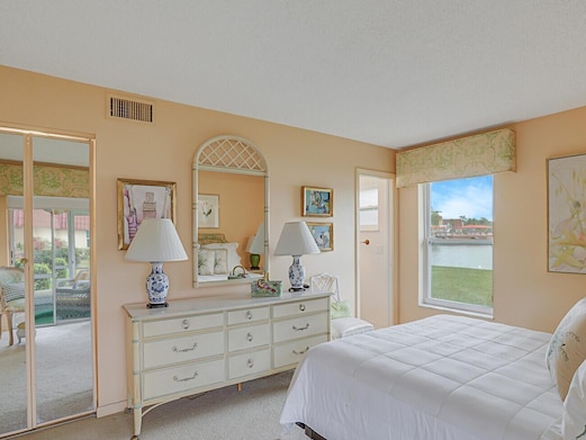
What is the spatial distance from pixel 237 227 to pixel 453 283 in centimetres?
256

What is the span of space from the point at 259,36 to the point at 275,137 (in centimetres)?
159

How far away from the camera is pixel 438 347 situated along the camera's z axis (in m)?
2.12

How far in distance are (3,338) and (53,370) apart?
38 centimetres

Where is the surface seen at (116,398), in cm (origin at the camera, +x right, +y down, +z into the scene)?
(-133, 135, 282)

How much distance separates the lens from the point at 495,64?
2.24 meters

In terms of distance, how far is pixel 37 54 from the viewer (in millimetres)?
2321

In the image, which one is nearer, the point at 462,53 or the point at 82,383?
the point at 462,53

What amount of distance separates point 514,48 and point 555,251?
1923 mm

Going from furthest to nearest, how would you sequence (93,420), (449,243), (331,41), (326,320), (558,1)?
(449,243) > (326,320) > (93,420) > (331,41) > (558,1)

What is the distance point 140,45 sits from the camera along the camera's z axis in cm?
217

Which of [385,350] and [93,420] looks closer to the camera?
[385,350]

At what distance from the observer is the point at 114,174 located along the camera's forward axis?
2837mm

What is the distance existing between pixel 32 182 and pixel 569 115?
169 inches

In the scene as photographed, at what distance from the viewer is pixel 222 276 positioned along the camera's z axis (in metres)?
3.25

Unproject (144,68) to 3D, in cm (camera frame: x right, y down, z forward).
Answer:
(-97, -100, 247)

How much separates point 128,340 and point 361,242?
3110 millimetres

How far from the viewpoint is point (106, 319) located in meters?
2.78

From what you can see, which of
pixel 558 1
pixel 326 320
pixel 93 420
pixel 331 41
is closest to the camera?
pixel 558 1

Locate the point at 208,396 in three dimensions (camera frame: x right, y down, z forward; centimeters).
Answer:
(-69, 146, 302)

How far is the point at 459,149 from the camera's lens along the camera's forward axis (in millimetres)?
3755

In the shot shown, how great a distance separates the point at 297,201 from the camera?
3.76 meters

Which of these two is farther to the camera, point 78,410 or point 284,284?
point 284,284
